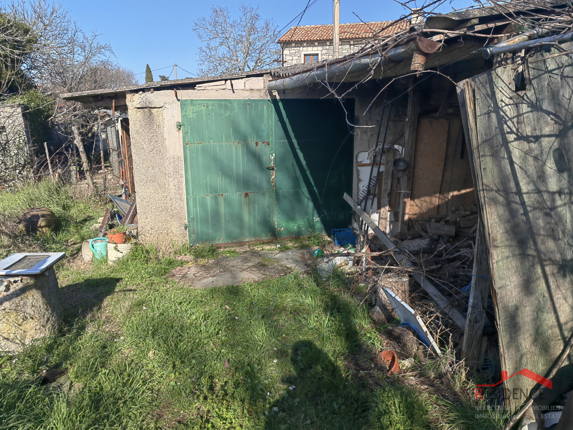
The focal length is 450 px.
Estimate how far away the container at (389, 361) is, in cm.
309.0
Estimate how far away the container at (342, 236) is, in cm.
629.0
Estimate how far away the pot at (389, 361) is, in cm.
309.0
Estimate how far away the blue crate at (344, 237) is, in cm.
629.0
